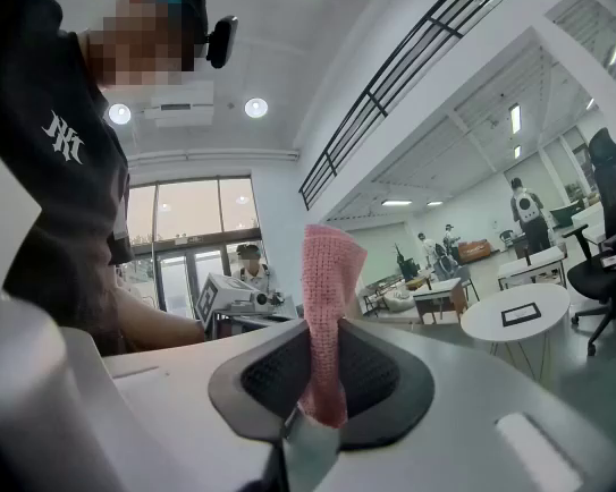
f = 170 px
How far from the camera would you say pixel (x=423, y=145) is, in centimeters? 232.8
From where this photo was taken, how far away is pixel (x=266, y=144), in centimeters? 443.6
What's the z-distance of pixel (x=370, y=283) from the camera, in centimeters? 497.4
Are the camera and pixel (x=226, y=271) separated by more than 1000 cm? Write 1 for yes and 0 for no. 0
